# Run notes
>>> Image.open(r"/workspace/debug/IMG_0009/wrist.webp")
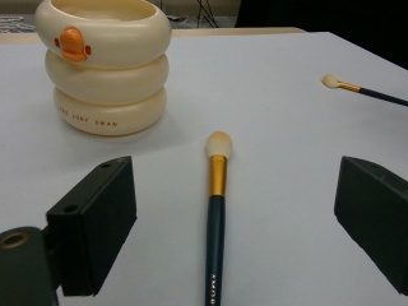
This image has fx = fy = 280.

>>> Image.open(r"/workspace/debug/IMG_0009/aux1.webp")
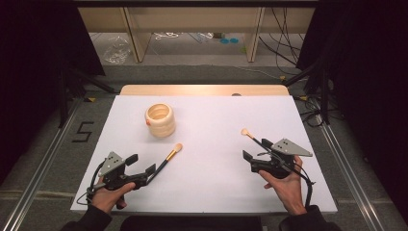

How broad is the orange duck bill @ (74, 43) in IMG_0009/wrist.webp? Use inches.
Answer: 0.7 inches
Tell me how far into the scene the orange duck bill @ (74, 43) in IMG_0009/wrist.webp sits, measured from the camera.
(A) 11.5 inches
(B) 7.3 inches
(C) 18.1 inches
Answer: (B) 7.3 inches
